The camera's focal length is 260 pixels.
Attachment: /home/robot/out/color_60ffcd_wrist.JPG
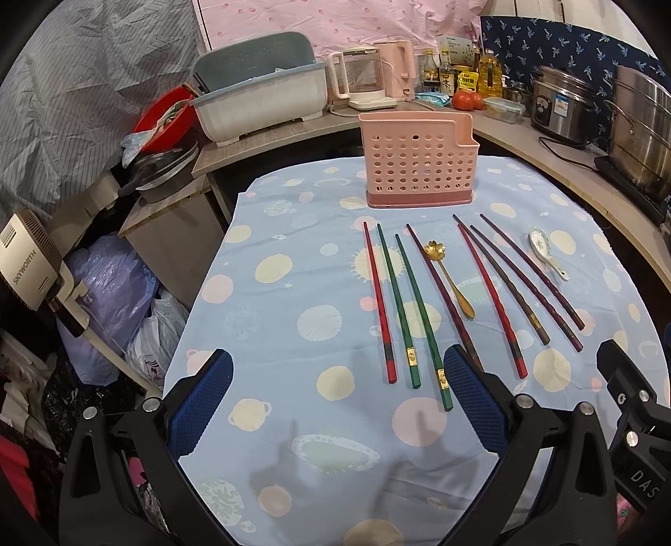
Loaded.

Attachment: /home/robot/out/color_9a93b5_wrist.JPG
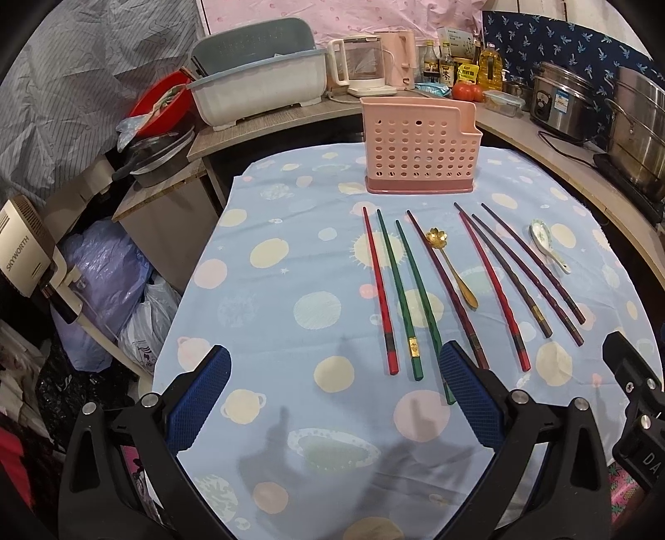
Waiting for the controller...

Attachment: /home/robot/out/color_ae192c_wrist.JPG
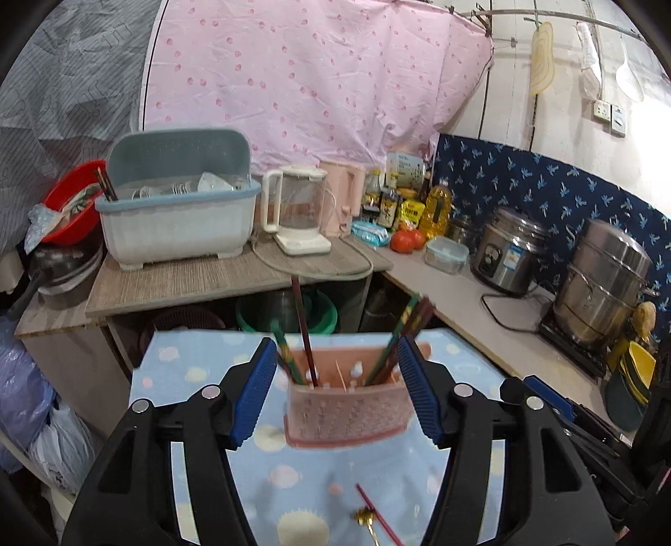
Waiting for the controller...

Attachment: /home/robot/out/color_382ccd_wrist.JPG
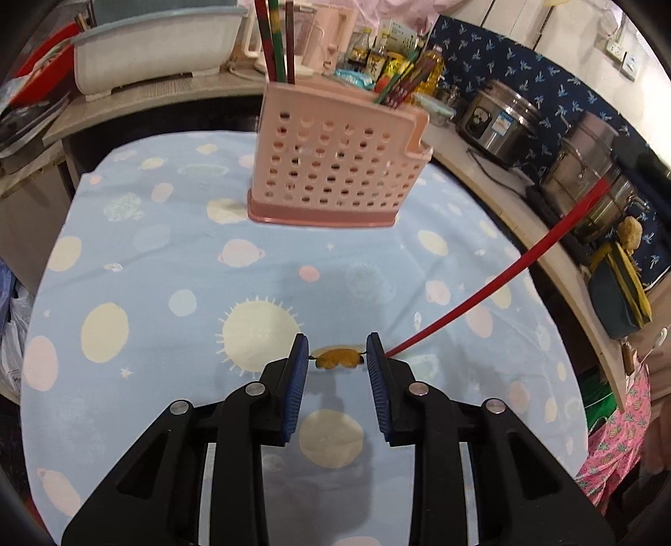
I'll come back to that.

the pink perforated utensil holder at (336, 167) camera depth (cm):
23.4
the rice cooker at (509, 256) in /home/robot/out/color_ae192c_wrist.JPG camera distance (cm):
68.4
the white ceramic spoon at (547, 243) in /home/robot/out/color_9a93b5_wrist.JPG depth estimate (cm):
27.3
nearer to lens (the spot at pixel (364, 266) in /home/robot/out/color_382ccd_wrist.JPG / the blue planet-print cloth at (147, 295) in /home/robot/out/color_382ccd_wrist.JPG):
blue planet-print cloth at (147, 295) in /home/robot/out/color_382ccd_wrist.JPG
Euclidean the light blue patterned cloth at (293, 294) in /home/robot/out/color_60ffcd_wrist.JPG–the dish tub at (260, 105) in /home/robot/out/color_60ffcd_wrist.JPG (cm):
58.4
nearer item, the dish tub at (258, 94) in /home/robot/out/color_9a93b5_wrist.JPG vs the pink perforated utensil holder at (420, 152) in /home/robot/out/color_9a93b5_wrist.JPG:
pink perforated utensil holder
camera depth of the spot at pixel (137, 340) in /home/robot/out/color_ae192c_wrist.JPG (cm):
56.3
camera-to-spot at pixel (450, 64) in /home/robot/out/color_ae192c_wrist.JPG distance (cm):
81.5
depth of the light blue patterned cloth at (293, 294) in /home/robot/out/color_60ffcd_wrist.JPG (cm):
30.3
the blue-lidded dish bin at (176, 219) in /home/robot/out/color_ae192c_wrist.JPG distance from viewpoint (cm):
46.3
